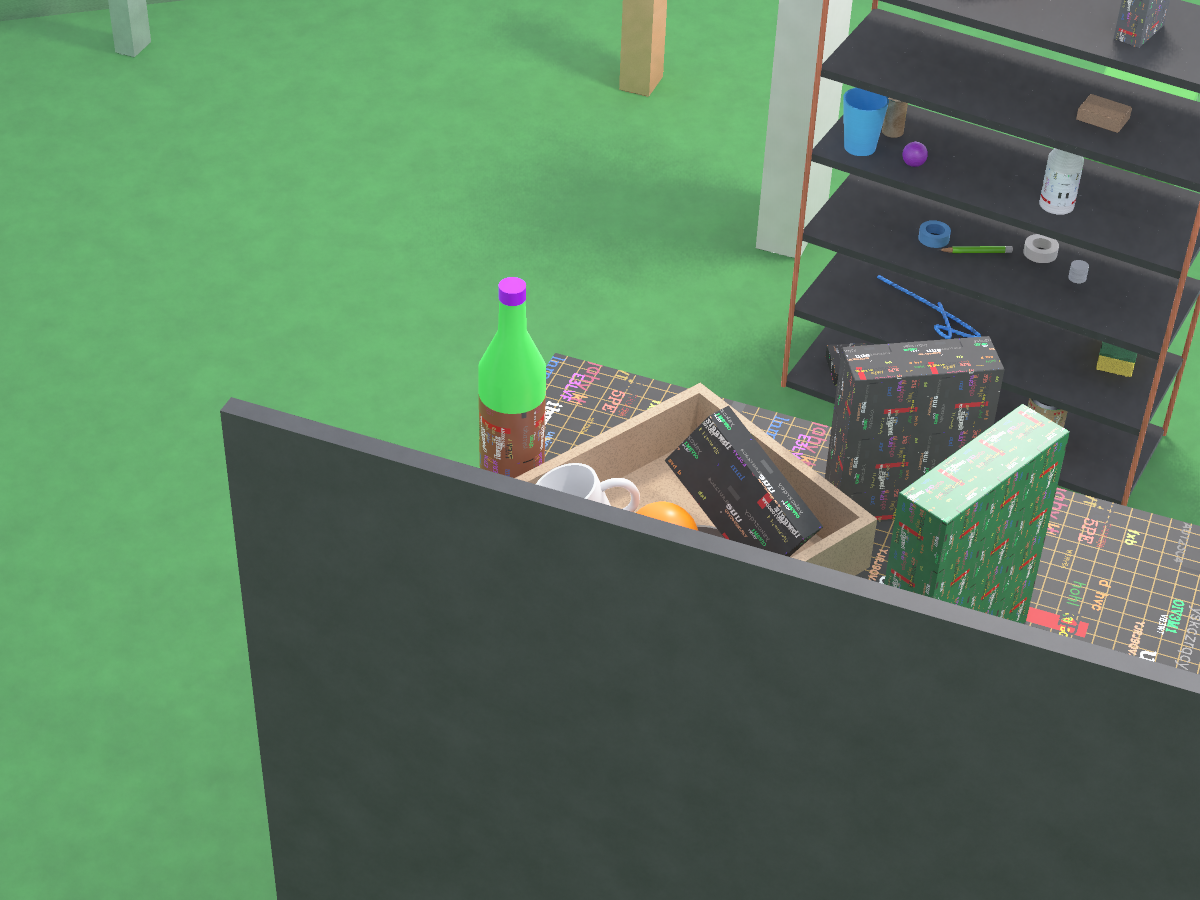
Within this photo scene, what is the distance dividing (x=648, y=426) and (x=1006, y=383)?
1184 millimetres

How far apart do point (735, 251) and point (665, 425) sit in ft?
5.19

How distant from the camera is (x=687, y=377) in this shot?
3.78m

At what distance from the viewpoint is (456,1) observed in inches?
186.62

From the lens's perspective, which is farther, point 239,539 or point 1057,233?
point 1057,233

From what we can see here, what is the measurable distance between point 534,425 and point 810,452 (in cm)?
37.0

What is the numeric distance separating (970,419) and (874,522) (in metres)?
0.16

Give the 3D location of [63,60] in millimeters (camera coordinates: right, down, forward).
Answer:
(-1133, -823, 4509)

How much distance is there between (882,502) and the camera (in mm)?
2471

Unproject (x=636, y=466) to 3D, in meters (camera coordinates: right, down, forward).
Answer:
(0.043, 0.020, 2.539)

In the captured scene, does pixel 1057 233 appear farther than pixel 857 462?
Yes

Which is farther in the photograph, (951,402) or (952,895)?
(951,402)

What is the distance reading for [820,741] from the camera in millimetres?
1827

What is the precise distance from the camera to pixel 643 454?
253.5 cm

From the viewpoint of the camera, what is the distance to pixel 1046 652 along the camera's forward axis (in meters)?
1.67

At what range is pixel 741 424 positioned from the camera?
2.38m

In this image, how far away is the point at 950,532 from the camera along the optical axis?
6.883ft
